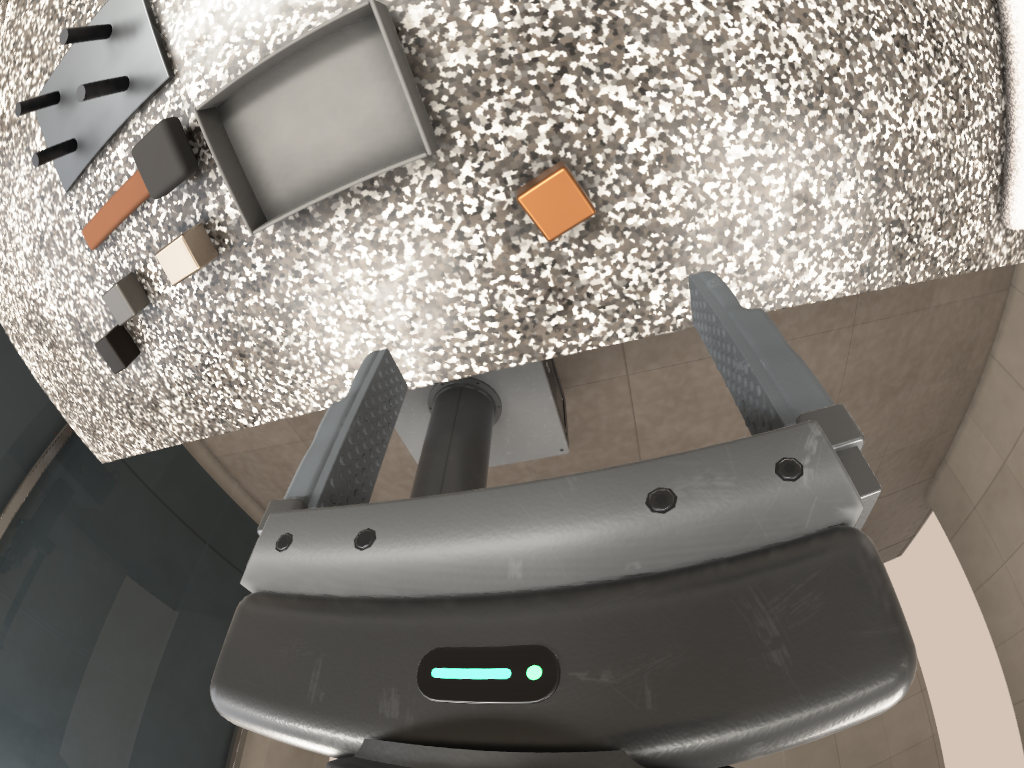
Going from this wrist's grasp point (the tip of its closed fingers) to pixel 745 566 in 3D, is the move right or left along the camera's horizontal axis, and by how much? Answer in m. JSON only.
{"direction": "right", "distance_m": 0.021}

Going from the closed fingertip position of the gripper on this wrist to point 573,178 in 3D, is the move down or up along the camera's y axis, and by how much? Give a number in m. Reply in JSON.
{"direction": "up", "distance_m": 0.108}

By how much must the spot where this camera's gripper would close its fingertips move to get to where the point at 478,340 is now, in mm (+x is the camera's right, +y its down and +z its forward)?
(-36, -17, 197)

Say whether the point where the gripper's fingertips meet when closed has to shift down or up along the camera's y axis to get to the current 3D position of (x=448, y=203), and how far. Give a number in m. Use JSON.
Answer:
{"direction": "up", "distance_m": 0.107}

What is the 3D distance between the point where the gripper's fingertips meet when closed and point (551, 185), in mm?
140

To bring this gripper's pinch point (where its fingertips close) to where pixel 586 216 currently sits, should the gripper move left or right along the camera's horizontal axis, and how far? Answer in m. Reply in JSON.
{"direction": "right", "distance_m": 0.038}

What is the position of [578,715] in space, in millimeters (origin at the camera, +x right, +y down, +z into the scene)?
(8, 38, 39)

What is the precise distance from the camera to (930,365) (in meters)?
1.31

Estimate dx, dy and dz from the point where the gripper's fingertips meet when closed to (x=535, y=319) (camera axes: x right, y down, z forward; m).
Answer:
(0.009, -0.032, 0.183)

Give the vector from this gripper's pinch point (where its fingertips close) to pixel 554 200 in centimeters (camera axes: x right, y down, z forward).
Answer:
(1.7, -9.6, 9.9)

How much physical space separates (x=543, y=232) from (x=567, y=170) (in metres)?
0.04

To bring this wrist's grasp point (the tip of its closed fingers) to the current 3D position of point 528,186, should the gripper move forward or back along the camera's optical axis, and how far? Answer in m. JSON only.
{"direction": "forward", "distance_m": 0.102}

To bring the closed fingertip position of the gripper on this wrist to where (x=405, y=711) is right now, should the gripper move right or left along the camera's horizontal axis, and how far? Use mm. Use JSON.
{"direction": "left", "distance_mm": 23}

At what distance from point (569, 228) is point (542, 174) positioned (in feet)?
0.13

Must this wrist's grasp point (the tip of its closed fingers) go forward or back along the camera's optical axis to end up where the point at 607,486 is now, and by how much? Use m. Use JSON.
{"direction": "back", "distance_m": 0.088}

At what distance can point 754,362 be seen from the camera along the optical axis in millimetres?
94

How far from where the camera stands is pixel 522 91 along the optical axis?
23.1 centimetres

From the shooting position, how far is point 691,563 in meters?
0.05

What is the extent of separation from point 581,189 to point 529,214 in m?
0.04

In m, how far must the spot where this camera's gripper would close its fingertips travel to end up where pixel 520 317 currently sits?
0.18
